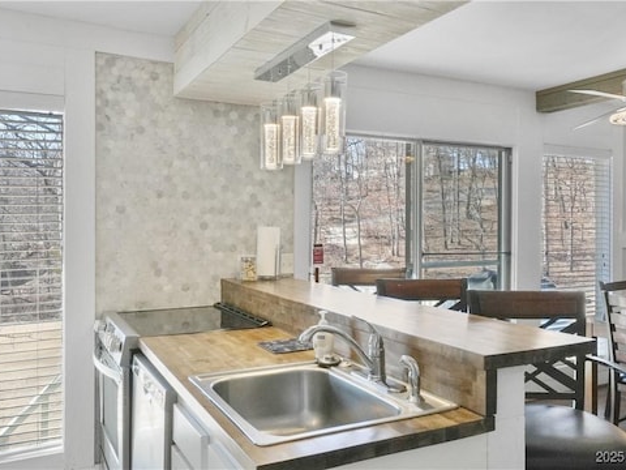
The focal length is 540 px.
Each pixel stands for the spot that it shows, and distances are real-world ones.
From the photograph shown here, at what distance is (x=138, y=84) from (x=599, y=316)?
13.6 ft

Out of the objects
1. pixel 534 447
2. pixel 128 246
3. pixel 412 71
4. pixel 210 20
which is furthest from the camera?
pixel 412 71

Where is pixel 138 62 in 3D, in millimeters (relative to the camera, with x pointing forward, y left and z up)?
(3080, 969, 964)

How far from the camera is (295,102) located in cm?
223

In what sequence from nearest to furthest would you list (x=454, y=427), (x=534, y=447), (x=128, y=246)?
(x=454, y=427) → (x=534, y=447) → (x=128, y=246)

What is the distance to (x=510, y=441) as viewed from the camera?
56.2 inches

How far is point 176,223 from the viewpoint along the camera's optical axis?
10.4 feet

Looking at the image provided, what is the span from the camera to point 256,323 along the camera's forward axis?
265 centimetres

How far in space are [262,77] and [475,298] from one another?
143cm

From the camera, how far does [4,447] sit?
285 cm

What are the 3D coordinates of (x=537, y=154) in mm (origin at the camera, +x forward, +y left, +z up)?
(4415, -1856, 661)

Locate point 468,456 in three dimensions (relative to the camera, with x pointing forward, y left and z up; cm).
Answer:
(138, -40, -57)

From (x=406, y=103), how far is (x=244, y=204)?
1425mm

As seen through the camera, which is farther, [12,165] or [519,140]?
[519,140]

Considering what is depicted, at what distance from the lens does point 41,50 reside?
2.88 metres

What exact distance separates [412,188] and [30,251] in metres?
2.49

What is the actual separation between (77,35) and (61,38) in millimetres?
78

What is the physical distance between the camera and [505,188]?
438 cm

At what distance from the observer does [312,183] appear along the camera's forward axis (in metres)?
3.58

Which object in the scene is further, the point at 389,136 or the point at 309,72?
the point at 389,136

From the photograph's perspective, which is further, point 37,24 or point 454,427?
point 37,24

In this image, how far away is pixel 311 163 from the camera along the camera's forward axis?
3556mm

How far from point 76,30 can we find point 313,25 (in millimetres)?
1581
